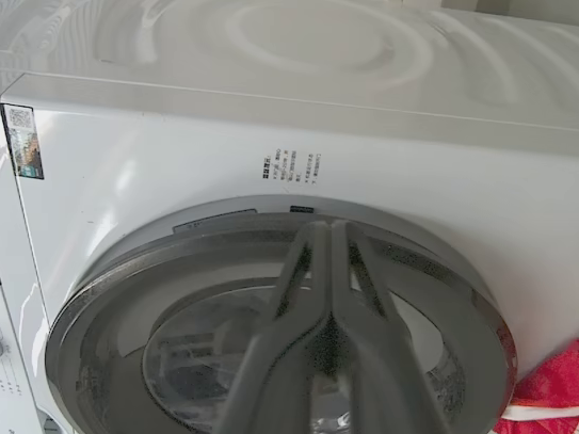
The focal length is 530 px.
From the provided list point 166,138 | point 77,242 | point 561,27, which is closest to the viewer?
point 166,138

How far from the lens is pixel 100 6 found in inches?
26.05

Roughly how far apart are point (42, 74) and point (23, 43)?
8.6 cm

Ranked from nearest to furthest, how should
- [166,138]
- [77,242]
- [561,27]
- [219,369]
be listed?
[166,138], [77,242], [219,369], [561,27]

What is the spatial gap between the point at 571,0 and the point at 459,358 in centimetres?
73.0

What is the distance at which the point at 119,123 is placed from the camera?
433 millimetres

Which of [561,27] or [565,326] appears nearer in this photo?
[565,326]

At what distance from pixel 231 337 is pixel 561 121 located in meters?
0.41

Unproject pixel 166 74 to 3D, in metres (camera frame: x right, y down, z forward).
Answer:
(-0.117, -0.135, 0.493)

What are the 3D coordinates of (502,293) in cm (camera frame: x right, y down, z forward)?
(21.5, 7.8, 52.5)

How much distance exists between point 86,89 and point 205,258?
17.7 centimetres

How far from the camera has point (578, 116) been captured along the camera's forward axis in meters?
0.51

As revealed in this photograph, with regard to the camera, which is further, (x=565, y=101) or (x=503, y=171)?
(x=565, y=101)

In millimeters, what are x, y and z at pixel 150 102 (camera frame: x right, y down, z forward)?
(-118, -96, 443)

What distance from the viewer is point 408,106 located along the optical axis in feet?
1.60

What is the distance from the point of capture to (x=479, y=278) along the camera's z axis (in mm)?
491

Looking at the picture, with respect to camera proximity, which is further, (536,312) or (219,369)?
(219,369)

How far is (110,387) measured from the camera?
588mm

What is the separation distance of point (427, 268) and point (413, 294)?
34 mm

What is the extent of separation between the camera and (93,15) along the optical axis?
624mm

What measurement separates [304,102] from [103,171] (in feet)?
0.61

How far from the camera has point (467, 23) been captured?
816mm

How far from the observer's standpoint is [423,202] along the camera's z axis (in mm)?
467
